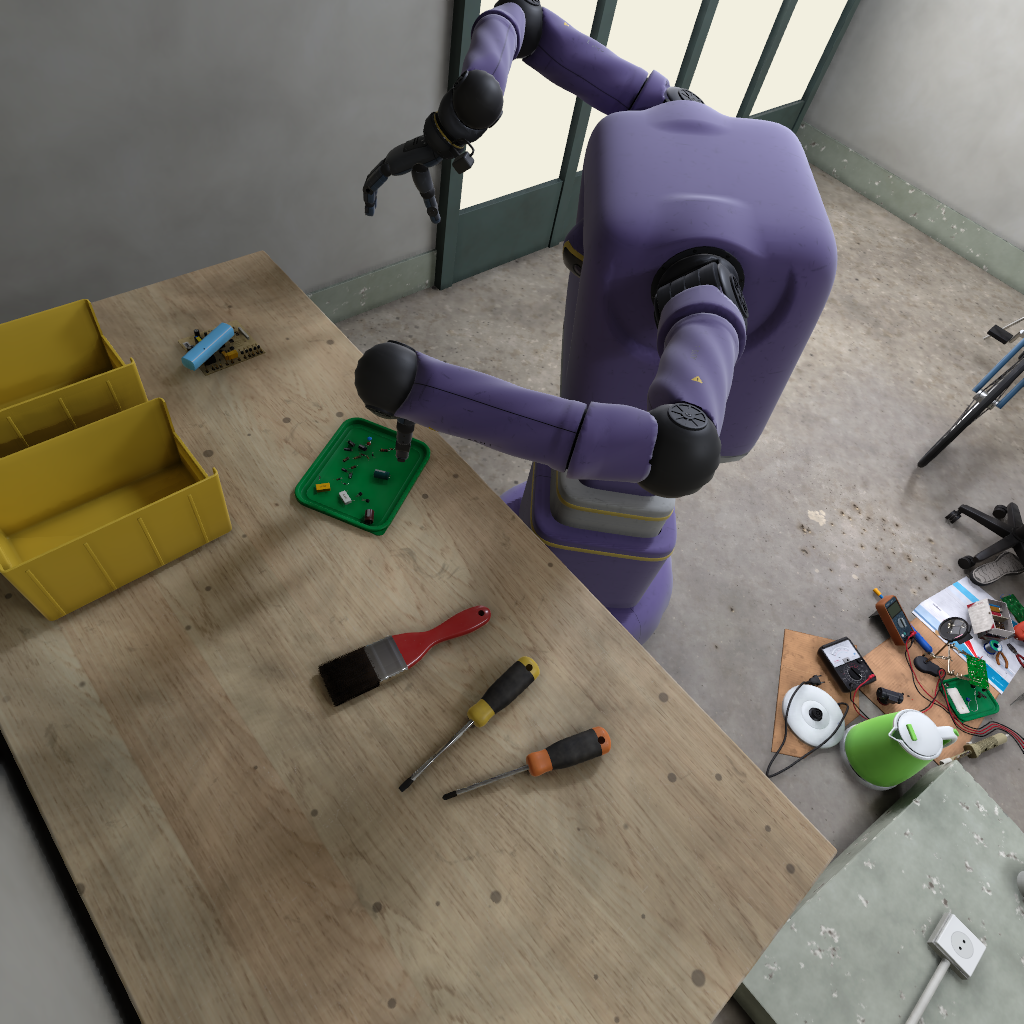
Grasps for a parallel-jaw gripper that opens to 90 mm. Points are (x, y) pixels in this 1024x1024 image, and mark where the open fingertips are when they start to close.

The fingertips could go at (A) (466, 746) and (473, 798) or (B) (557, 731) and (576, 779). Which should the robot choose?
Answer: B

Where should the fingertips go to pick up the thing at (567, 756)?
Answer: [[519, 750], [533, 789]]

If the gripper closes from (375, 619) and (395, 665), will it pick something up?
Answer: No

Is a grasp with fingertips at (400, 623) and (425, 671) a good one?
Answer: Yes

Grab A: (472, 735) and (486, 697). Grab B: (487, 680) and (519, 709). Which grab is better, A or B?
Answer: B

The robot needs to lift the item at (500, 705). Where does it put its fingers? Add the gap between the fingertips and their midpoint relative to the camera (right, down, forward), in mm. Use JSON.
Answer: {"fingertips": [[470, 702], [491, 728]], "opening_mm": 40, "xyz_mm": [-38, 242, 807]}

